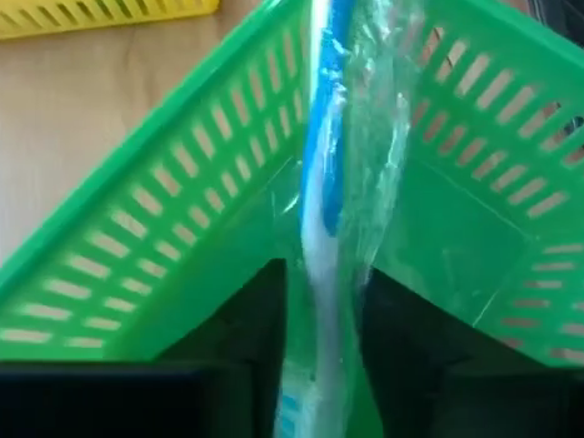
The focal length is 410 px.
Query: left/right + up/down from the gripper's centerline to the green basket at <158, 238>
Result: Roughly 4.7 cm to the left and 0.9 cm up.
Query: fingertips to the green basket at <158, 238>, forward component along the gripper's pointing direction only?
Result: About 1.2 cm.
